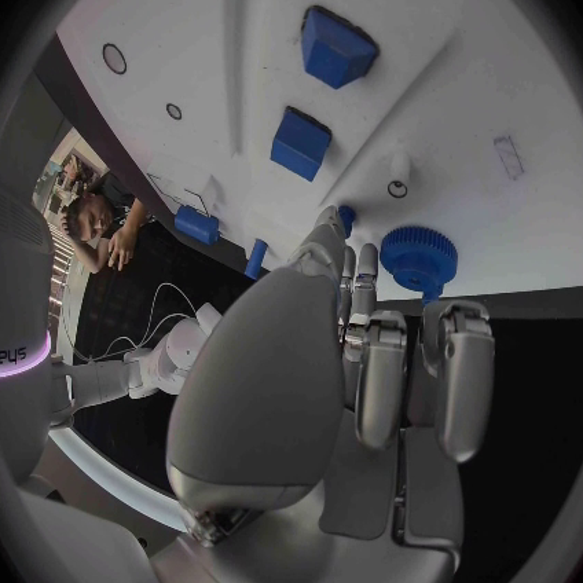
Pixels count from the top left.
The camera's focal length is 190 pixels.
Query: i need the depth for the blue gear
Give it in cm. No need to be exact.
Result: 11
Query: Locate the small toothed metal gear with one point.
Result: Not in this picture
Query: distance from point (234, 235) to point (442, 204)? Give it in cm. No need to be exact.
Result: 27
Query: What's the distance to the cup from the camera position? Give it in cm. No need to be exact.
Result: Not found
